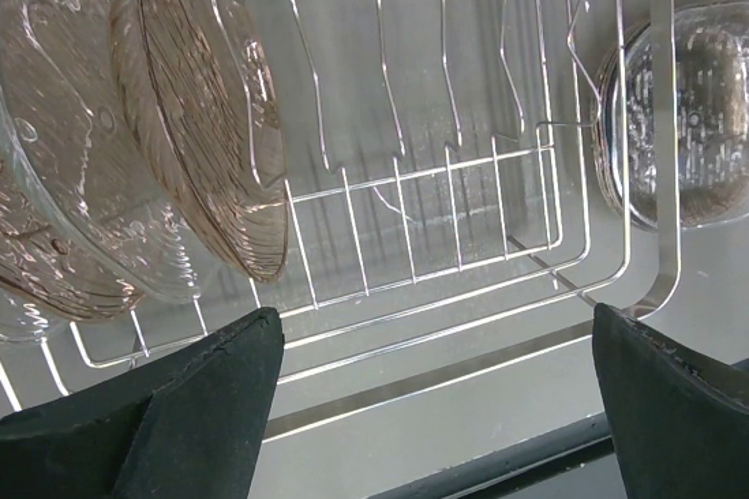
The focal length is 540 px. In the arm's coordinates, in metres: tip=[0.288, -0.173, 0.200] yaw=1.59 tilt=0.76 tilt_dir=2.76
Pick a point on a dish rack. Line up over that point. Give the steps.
Dish rack: pixel (434, 85)
Spot straight below the gripper: (332, 230)
Offset right in the picture: about 0.065 m
Offset up in the picture: about 0.086 m
Picture right, in the arm's axes = (cos(yaw), sin(yaw)) = (cos(1.59), sin(1.59)) = (-0.019, 1.000)
Picture up, in the arm's axes = (-sin(yaw), cos(yaw)) = (-1.000, -0.019)
Move = offset right * picture right + offset up * picture up = 0.065 * (-0.019, 1.000) + 0.086 * (-1.000, -0.019) = (-0.087, 0.063) m
Goal = tip + move = (0.288, -0.173) + (-0.087, 0.063) = (0.201, -0.110) m
Distance to move = sqrt((-0.087)^2 + 0.063^2) = 0.107 m
Lined up before the move (within 0.02 m)? 0.107 >= 0.02, so no
